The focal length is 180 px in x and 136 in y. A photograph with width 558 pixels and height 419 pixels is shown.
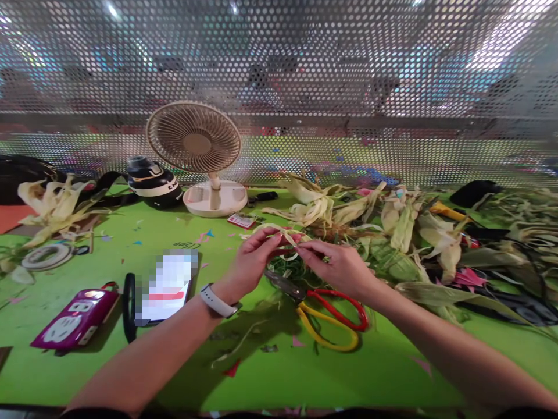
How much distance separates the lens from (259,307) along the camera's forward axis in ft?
1.050

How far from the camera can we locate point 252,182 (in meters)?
0.652

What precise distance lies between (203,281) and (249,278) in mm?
171

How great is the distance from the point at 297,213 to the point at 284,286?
0.739 ft

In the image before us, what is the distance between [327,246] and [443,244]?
34.2cm

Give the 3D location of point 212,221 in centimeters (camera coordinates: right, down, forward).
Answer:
(-18.7, 4.5, 49.7)

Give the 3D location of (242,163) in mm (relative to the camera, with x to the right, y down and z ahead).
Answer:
(-131, -217, 636)

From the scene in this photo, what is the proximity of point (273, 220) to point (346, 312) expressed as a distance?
30.4cm

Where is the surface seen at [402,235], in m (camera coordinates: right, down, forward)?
(0.281, 0.078, 0.437)

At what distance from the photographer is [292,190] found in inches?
21.04

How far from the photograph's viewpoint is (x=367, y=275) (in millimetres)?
241

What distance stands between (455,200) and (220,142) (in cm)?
76.5

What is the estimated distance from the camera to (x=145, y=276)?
0.352 metres

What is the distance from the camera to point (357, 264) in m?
0.243

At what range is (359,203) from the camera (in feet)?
1.814

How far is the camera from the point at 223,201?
1.703 ft

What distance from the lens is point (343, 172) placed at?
2.328 ft

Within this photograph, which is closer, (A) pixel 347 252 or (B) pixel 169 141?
(A) pixel 347 252

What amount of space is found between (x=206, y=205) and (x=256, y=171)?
0.831 feet
